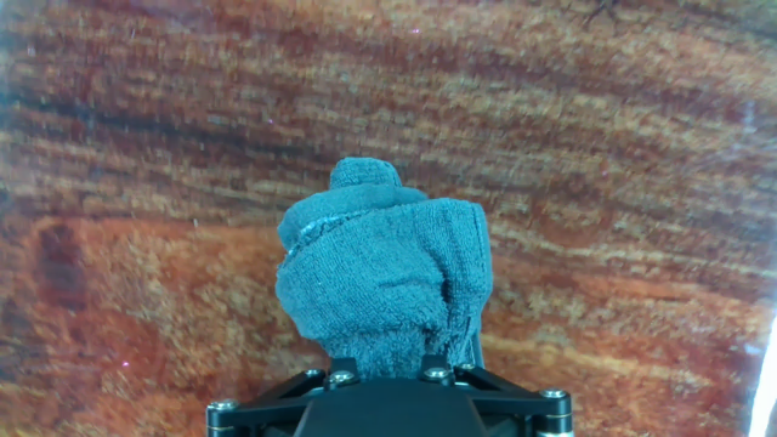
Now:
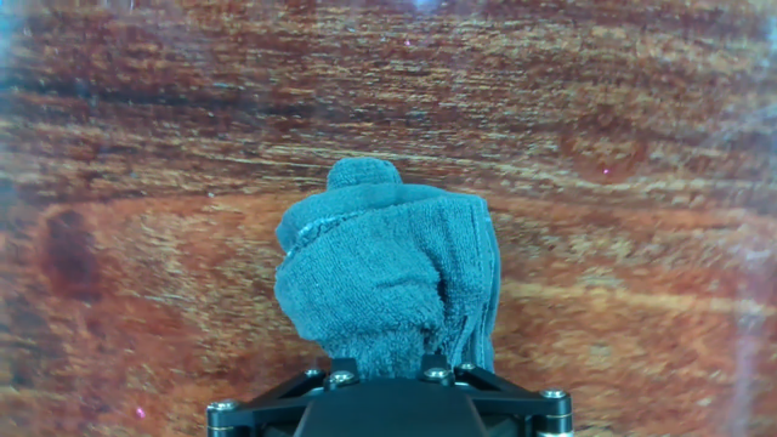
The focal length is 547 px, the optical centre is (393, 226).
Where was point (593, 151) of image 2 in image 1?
[560, 215]
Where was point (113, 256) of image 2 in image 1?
[99, 271]
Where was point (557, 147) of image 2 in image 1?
[527, 209]
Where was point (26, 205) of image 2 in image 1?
[20, 215]
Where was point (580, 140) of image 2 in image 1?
[550, 204]
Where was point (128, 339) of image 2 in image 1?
[107, 348]
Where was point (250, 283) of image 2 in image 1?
[225, 309]
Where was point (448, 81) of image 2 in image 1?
[431, 137]
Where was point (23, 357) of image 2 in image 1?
[8, 354]
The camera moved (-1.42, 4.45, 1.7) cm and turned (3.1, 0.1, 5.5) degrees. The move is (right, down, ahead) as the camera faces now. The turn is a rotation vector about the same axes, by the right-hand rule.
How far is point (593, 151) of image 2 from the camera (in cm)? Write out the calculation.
In image 1: (560, 215)
Lens distortion: small
Corrected for the turn = (560, 215) rotated by (-3.1, -0.1, -5.5) degrees = (558, 229)
Parallax in y = 229 - 151 = 78 px
Pixels from centre = 229 - 226 = 3 px
Depth = (focal length * move down - pixels from centre * move ahead) / parallax = (547 * 4.45 - 3 * 1.7) / 78 = (2434.15 - 5.1) / 78 = 2429.05 / 78 = 31.1 cm
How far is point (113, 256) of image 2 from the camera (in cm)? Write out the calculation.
In image 1: (99, 271)
Lens distortion: small
Corrected for the turn = (99, 271) rotated by (-3.1, -0.1, -5.5) degrees = (103, 329)
Parallax in y = 329 - 256 = 73 px
Pixels from centre = 329 - 226 = 103 px
Depth = (focal length * move down - pixels from centre * move ahead) / parallax = (547 * 4.45 - 103 * 1.7) / 73 = (2434.15 - 175.1) / 73 = 2259.05 / 73 = 30.9 cm
